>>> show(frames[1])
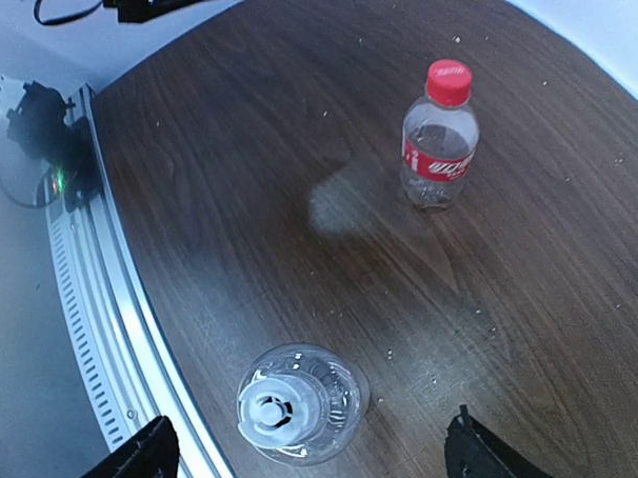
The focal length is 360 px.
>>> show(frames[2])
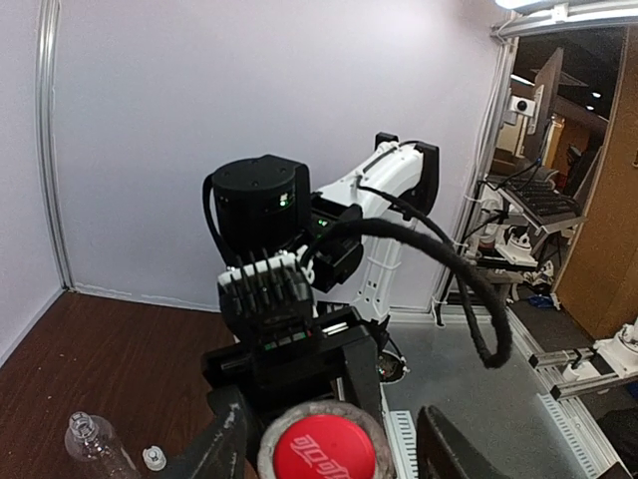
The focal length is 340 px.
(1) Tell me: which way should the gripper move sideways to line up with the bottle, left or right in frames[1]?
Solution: right
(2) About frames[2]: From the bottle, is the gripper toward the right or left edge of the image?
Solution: right
